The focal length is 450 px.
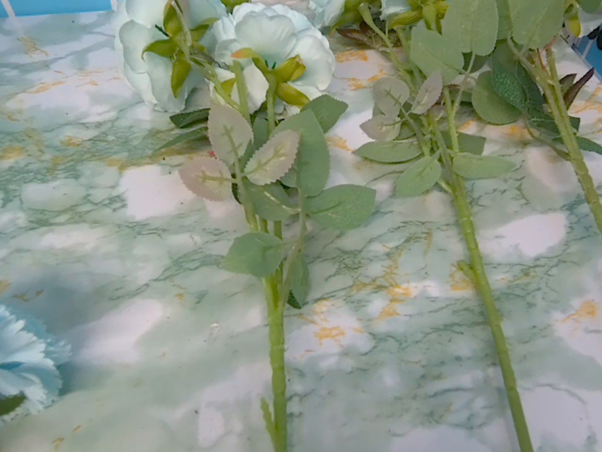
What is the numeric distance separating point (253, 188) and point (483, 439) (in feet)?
0.45

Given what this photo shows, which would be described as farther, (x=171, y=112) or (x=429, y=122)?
(x=171, y=112)

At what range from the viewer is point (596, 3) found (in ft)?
0.96

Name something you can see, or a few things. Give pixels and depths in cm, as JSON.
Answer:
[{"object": "peony stem", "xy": [278, 401], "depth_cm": 16.8}]

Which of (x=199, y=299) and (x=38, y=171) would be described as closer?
(x=199, y=299)

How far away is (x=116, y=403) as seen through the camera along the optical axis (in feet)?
0.61

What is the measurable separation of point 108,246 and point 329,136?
148 mm

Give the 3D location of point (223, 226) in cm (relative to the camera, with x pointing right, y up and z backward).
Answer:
(-4.1, 0.0, -24.5)

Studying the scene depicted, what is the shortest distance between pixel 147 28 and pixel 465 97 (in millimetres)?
204

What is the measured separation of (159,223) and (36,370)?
9.4cm

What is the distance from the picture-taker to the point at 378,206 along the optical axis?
252 millimetres

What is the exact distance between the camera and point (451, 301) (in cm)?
21.0

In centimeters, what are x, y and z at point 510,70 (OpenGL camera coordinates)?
(13.6, 9.4, -28.4)

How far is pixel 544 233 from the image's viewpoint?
23.6 cm

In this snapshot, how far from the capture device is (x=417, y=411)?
178 mm

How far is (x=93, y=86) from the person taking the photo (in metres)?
0.33

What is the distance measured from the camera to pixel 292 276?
0.656 feet

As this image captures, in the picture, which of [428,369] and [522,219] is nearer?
[428,369]
